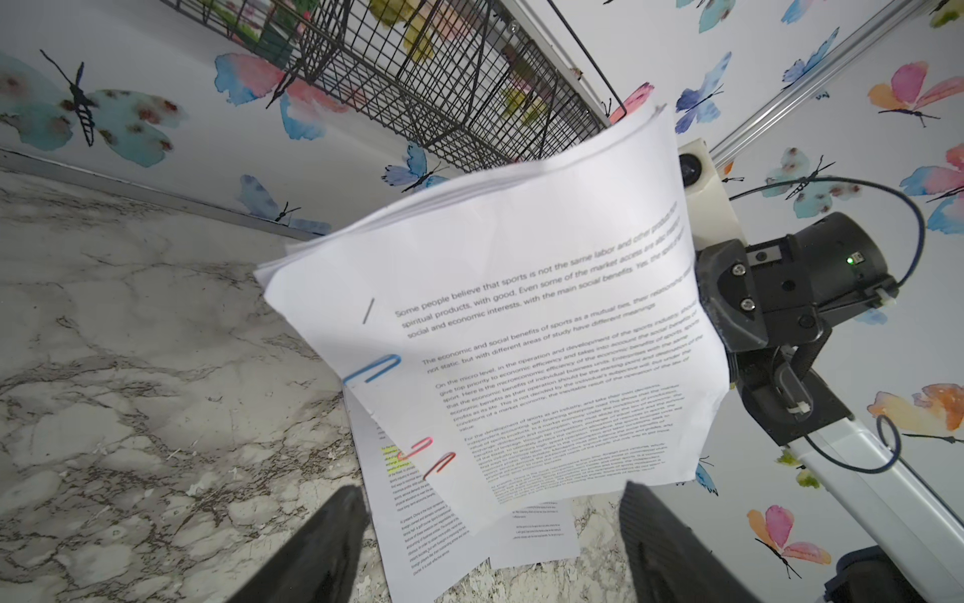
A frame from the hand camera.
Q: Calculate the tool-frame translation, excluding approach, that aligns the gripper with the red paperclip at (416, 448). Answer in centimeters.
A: 4.0 to the left, then 6.7 down
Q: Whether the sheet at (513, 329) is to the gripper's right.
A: yes
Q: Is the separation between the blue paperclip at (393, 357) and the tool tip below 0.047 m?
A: no
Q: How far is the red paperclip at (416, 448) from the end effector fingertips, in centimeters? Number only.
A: 10.9
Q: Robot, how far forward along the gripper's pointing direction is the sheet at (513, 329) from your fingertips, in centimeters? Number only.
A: 6.8
